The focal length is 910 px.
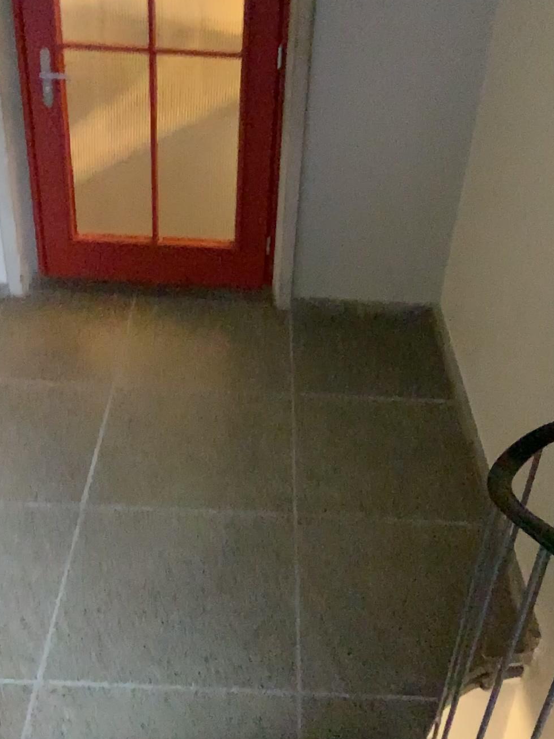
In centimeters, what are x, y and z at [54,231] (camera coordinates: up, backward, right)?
(63, -410, -101)

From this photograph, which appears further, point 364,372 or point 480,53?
point 364,372

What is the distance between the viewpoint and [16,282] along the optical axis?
4104 mm

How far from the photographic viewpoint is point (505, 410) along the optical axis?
316 cm

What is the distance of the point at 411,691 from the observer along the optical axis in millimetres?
2578

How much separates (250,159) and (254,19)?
612mm

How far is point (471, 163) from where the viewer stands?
371 cm

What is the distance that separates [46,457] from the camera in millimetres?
3280

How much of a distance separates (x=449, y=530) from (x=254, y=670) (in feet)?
2.87

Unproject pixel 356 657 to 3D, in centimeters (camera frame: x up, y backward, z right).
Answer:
(-83, -266, 23)

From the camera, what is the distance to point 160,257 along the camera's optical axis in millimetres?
4203

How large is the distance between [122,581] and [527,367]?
1.44 metres

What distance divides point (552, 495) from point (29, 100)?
2.69 m

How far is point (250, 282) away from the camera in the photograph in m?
4.23

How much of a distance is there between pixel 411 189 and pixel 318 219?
0.42 m

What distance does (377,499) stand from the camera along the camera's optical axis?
10.5ft

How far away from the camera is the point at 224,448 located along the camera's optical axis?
3.38 meters

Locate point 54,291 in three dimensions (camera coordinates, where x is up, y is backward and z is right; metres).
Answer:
(0.36, -4.19, -1.03)

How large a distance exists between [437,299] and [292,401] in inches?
38.2
